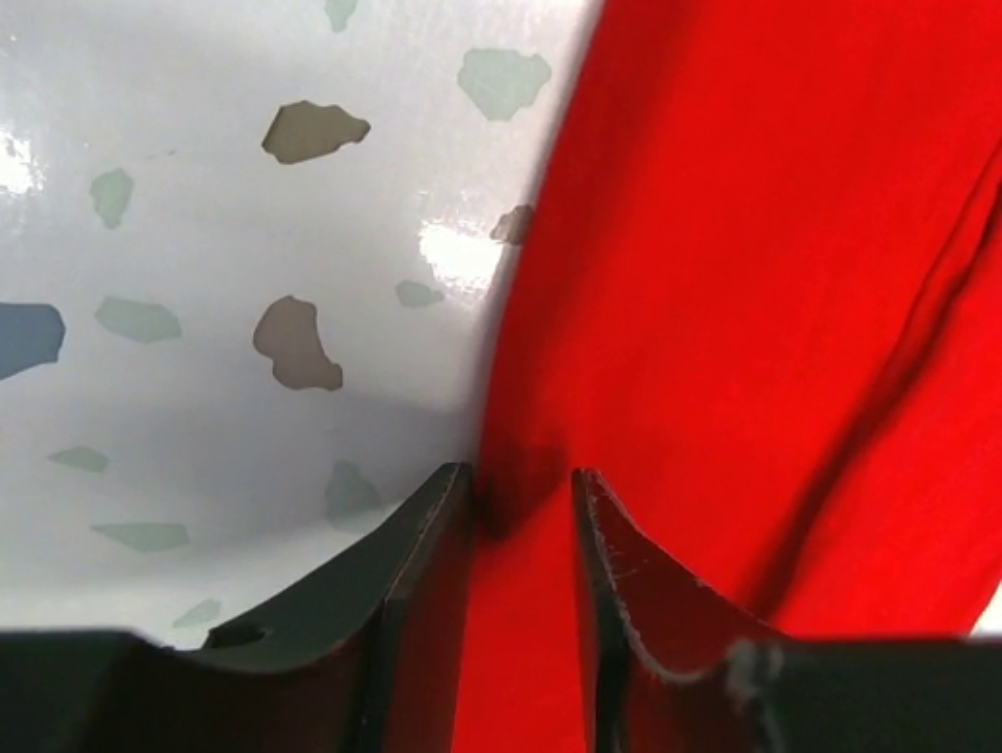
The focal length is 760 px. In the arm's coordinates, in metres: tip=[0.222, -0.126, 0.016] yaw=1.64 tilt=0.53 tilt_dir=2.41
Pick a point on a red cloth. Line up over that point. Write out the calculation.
Red cloth: at (840, 301)
Spot straight below the gripper: (515, 471)
Error right in the image: about 0.080 m
Error up in the image: about 0.023 m
Image right, in the arm's axes = (cos(yaw), sin(yaw)) = (cos(1.64), sin(1.64)) = (-0.069, 0.998)
Image up, in the arm's axes = (-sin(yaw), cos(yaw)) = (-0.998, -0.069)
Move = error right * image right + error up * image up = 0.080 * (-0.069, 0.998) + 0.023 * (-0.998, -0.069) = (-0.028, 0.078) m
New position = tip + move = (0.222, -0.126) + (-0.028, 0.078) = (0.194, -0.048) m
Distance to move = sqrt((-0.028)^2 + 0.078^2) = 0.083 m
Lined up before the move (within 0.02 m)? 0.083 >= 0.02, so no
